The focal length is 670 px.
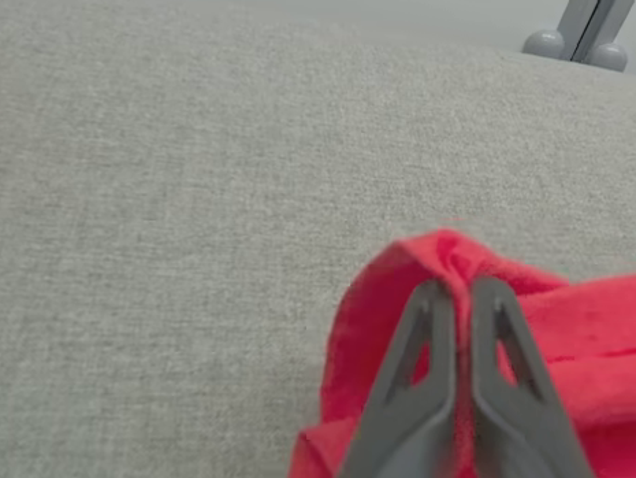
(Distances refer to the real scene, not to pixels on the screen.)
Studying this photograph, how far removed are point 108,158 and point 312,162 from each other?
61 mm

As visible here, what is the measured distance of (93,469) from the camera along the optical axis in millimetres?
154

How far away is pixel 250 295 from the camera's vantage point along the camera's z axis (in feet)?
0.623

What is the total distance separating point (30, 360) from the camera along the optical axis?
0.561 feet

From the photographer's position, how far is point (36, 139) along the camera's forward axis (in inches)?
8.89

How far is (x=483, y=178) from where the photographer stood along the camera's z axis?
240mm

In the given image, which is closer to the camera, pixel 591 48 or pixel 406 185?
pixel 406 185

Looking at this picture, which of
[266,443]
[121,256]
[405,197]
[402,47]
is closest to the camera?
[266,443]

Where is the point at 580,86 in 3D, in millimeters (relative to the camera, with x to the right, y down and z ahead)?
(130, -77, 318)

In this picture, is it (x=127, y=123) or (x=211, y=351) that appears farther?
(x=127, y=123)

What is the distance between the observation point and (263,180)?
0.224m

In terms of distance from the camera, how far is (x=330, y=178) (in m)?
0.229

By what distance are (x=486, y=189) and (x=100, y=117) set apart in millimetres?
130

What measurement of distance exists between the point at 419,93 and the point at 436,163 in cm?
5.2

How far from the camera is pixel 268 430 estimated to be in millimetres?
162

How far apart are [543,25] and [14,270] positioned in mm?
550

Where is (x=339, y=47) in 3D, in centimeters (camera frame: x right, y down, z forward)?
(1.0, -8.4, 30.3)

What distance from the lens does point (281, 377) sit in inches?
6.79

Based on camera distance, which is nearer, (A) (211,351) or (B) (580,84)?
(A) (211,351)

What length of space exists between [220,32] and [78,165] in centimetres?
10.6

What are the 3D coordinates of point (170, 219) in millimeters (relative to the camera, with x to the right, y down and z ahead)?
(-41, -5, 207)

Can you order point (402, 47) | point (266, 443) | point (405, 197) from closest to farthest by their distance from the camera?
point (266, 443)
point (405, 197)
point (402, 47)
